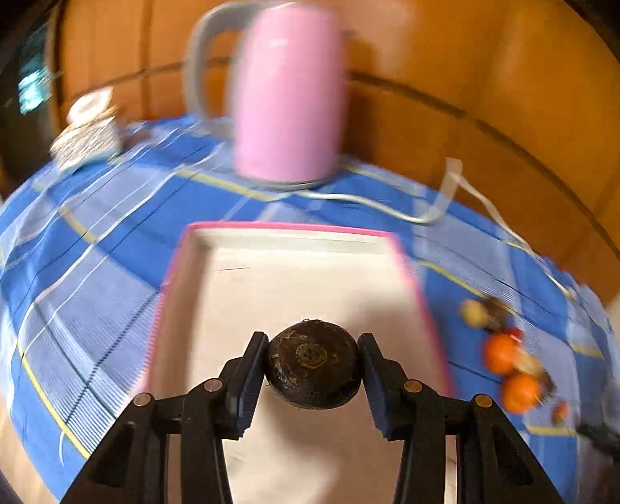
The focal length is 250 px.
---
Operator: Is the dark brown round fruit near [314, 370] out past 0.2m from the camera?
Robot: No.
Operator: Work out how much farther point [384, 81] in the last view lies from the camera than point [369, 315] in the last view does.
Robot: 0.134m.
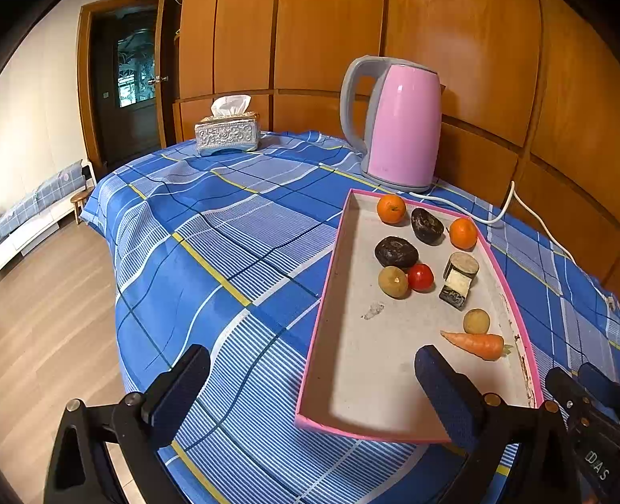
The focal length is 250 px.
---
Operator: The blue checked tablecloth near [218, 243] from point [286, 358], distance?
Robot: 0.163m.
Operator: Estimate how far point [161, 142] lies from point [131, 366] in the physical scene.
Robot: 1.913m.
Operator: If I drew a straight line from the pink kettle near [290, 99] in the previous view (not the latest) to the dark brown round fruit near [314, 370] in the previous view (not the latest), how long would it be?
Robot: 0.247m.
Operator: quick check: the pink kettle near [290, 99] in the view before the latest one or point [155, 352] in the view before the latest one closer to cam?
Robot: Point [155, 352] in the view before the latest one.
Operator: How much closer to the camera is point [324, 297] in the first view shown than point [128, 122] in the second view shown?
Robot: 2.489m.
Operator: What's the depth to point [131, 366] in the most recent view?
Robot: 0.196m.
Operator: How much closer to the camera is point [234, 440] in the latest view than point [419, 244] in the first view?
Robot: 0.134m.
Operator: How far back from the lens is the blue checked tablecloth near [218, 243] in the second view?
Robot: 0.271m.
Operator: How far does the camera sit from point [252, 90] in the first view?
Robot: 0.216m.
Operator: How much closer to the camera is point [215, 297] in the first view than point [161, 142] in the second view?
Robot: 1.346m.
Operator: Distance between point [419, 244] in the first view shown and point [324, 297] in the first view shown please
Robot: 0.146m.
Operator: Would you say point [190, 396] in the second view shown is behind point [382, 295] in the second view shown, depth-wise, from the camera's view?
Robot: No.
